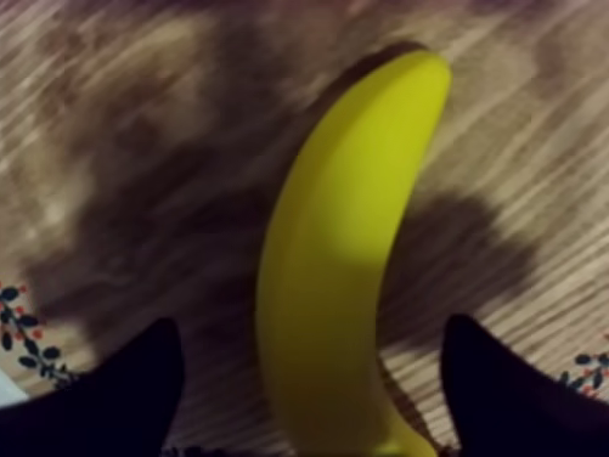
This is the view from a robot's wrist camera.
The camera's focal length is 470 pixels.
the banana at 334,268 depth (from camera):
102 mm.
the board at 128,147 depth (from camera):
124 mm.
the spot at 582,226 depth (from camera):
134 mm.
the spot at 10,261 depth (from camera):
130 mm.
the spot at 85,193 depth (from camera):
127 mm.
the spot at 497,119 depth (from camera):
124 mm.
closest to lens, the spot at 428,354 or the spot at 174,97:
The spot at 174,97.
